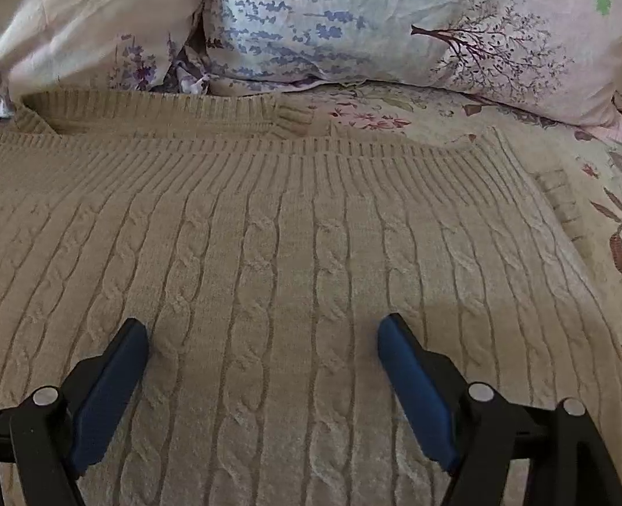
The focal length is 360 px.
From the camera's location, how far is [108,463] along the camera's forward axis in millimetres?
80

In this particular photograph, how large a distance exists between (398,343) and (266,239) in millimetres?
64

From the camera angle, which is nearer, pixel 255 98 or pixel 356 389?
pixel 356 389

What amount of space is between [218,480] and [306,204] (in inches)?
4.35

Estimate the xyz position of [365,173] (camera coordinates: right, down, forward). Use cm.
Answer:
(2.7, -3.8, 17.0)

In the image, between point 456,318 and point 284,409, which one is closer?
point 284,409

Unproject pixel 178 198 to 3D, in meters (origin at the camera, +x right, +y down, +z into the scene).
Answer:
(-0.057, -0.024, 0.148)

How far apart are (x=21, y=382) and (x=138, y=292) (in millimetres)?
56

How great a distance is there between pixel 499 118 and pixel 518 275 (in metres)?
0.176

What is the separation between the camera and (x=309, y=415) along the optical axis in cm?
9.8

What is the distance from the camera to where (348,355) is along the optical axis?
0.111 meters

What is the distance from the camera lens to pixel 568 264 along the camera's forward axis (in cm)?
13.6

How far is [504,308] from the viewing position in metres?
0.123

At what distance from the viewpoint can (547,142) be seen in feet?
0.788

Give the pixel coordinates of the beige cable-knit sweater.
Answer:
(241, 268)

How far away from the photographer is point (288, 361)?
108 millimetres

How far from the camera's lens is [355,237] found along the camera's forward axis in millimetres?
141

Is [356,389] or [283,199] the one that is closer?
[356,389]
